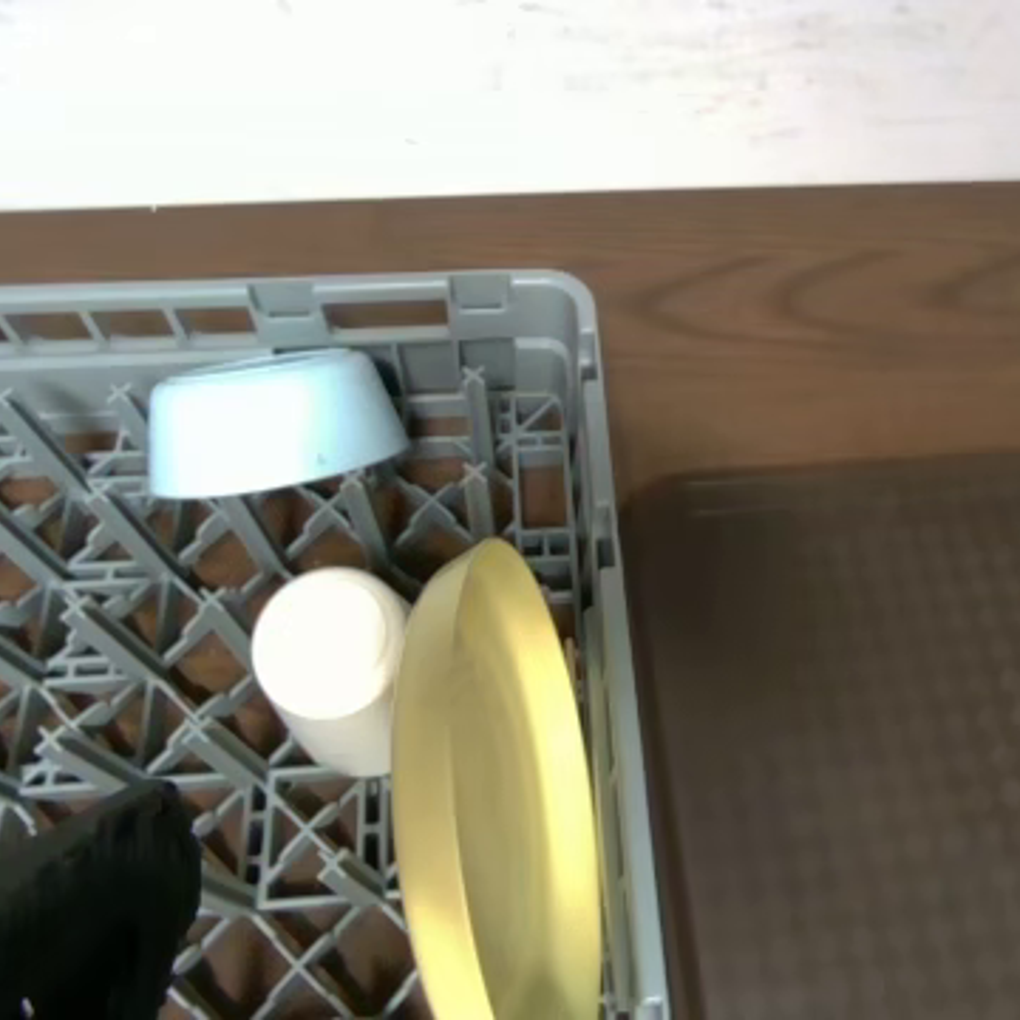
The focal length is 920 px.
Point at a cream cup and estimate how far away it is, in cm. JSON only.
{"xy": [332, 667], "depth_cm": 33.4}
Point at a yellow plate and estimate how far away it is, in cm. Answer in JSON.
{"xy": [497, 766], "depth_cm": 31.5}
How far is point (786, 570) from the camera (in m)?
0.49
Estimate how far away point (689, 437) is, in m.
0.53
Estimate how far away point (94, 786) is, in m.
0.41
